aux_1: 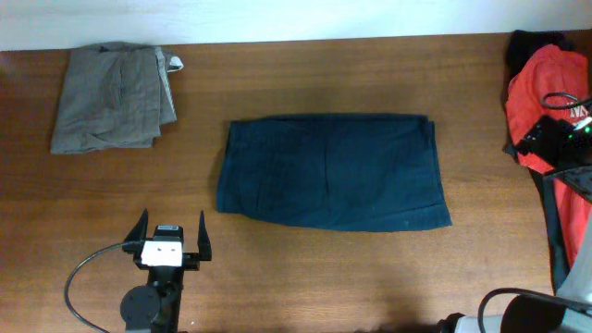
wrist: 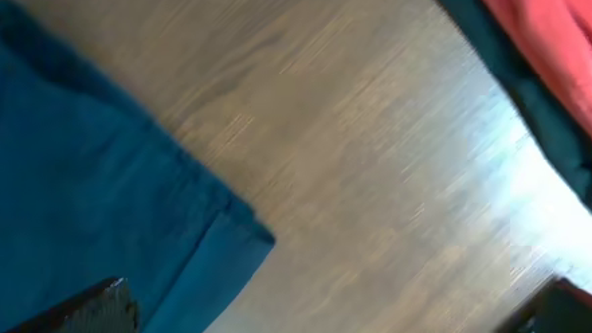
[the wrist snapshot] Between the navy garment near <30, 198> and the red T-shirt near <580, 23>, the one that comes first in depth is the red T-shirt.
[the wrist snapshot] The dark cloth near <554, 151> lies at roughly 0.341 meters from the camera.
